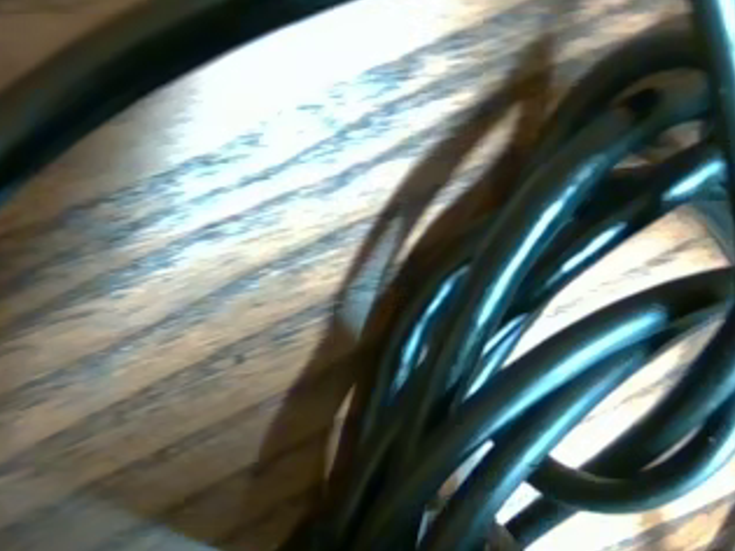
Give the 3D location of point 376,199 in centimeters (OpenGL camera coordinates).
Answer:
(0.1, 0.8, -8.0)

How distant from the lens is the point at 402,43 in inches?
2.94

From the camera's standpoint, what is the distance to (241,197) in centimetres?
7.4

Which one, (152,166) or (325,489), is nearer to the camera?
(152,166)

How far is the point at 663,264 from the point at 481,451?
0.039 meters

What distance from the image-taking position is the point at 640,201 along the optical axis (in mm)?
84

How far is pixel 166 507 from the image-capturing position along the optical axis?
0.278ft

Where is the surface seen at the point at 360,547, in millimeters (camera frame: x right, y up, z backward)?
(-1, -29, -81)

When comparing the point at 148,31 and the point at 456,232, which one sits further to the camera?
the point at 456,232

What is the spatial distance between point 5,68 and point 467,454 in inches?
2.20

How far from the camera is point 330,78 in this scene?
73mm

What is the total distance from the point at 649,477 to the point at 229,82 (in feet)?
0.210

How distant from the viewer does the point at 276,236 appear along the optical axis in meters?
0.077

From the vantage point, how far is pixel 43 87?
63 mm

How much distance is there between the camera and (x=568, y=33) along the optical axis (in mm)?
81

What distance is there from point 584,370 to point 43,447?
5.5cm

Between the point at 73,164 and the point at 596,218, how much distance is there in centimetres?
5.4

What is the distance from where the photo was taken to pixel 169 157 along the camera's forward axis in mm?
70

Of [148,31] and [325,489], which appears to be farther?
[325,489]

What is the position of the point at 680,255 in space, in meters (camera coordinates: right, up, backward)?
(0.042, 0.003, -0.099)
